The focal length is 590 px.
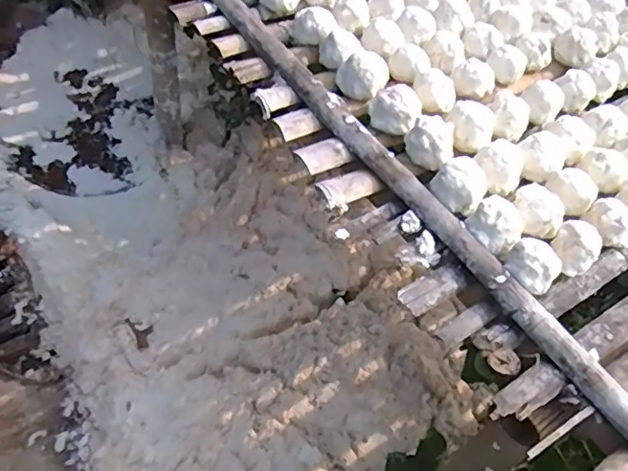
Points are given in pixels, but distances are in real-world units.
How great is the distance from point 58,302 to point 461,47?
1111 millimetres

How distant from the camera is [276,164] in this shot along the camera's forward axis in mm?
1620

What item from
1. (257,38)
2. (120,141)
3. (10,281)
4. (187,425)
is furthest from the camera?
(120,141)

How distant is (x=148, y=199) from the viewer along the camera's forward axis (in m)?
1.748

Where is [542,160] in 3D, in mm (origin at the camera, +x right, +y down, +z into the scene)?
(341, -112, 866)

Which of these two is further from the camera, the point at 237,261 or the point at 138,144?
the point at 138,144

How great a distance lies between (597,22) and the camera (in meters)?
1.106

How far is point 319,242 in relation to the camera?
1.473m

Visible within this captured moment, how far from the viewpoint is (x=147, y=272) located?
140.6cm

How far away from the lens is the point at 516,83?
1052mm

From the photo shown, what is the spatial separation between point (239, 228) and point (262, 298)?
211 mm

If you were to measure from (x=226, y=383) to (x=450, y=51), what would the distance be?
0.822m

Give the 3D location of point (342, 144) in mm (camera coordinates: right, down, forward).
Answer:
(43, -136, 879)

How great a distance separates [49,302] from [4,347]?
0.141 meters

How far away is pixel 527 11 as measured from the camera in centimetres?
111.2

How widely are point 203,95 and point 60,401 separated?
0.984 meters

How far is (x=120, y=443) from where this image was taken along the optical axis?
1.258 meters

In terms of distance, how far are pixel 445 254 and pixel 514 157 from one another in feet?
0.642

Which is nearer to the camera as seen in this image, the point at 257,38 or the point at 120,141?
the point at 257,38

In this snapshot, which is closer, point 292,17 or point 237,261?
point 292,17

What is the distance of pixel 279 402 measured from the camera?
1.244 m

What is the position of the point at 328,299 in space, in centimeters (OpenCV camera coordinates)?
(3.6, 15.1, 139.9)

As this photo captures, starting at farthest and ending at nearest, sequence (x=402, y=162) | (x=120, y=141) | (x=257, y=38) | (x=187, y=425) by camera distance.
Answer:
(x=120, y=141)
(x=187, y=425)
(x=257, y=38)
(x=402, y=162)
